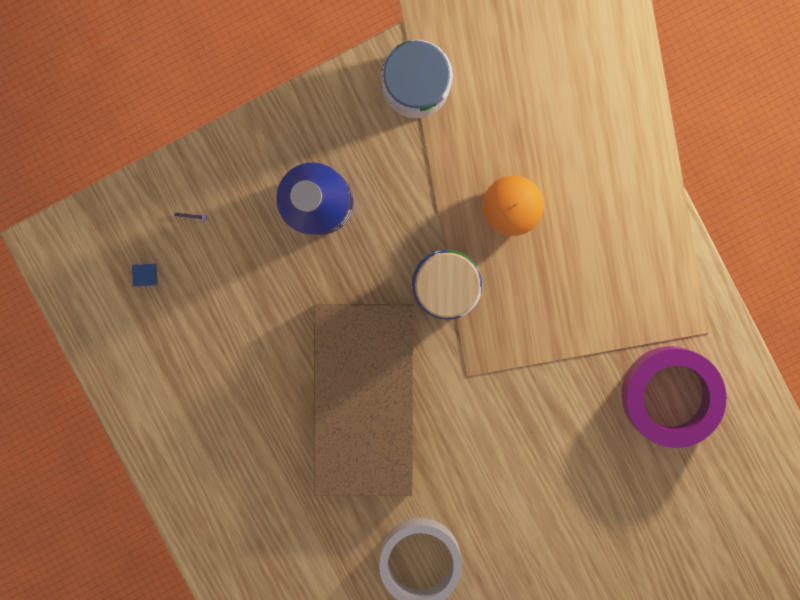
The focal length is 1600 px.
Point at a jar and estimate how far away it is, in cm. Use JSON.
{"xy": [416, 78], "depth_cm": 174.1}
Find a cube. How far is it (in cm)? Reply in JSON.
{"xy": [144, 274], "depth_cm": 185.2}
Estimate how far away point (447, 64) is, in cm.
174.1
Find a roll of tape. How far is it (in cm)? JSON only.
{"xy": [416, 528], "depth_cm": 183.9}
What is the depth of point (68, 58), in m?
2.579
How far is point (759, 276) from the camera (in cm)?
259.1
